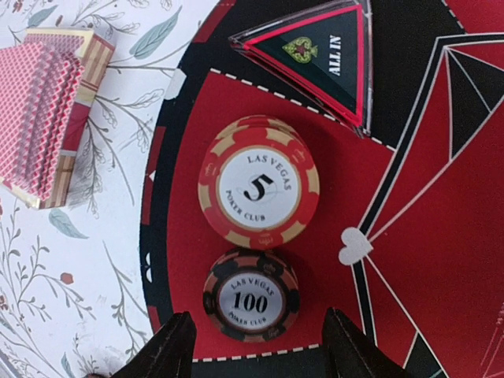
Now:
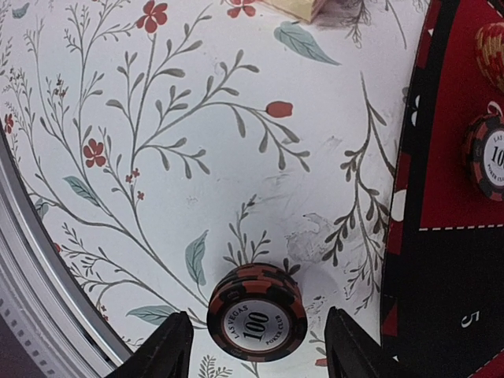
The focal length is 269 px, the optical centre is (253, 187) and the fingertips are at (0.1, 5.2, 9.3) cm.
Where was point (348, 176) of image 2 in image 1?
[120, 323]
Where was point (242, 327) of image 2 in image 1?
out of view
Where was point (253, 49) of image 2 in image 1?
[42, 233]
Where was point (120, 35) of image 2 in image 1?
out of view
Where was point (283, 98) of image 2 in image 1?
[66, 270]
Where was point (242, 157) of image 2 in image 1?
[61, 310]
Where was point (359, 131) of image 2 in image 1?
[115, 290]
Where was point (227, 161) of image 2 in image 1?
[56, 312]
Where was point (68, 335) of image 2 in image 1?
out of view
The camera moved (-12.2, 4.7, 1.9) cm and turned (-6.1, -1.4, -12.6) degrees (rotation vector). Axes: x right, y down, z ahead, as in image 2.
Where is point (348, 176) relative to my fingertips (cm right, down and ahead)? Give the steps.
Match in image 1: (120, 323)
Lens distortion: too large to triangulate
Depth ≈ 11.0 cm
Right of the camera ≈ 4.1 cm
Down from the camera ≈ -0.5 cm
Offset = (right, down, depth) - fingertips = (4.1, -0.5, 11.0) - (0.1, 5.2, 9.3) = (4.0, -5.7, 1.7) cm
Between the fingers? no
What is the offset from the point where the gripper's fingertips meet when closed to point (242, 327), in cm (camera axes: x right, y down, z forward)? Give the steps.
Match in image 1: out of view, so can't triangulate
Depth ≈ 9.4 cm
Right of the camera ≈ -0.4 cm
Down from the camera ≈ 5.4 cm
Offset = (right, down, depth) - fingertips = (-0.4, 5.4, 9.4) - (0.1, 5.2, 9.3) = (-0.5, 0.2, 0.1) cm
Between the fingers? yes
